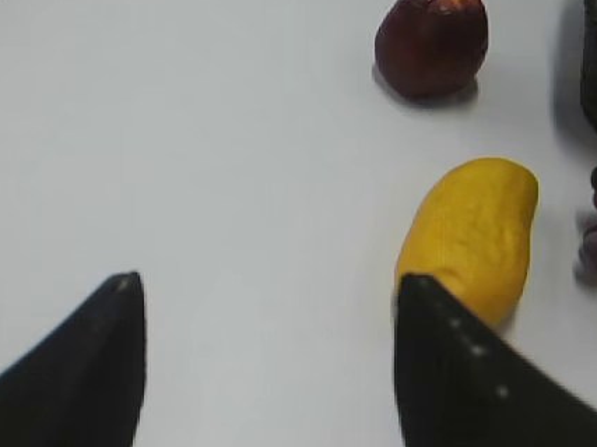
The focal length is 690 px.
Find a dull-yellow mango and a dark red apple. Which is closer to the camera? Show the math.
Dull-yellow mango: at (471, 233), depth ≈ 33.5 cm
Dark red apple: at (432, 35), depth ≈ 41.5 cm
Compare the depths: 33.5 < 41.5
Answer: dull-yellow mango
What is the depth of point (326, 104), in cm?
45.4
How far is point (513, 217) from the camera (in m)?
0.344
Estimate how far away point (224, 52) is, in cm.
48.4
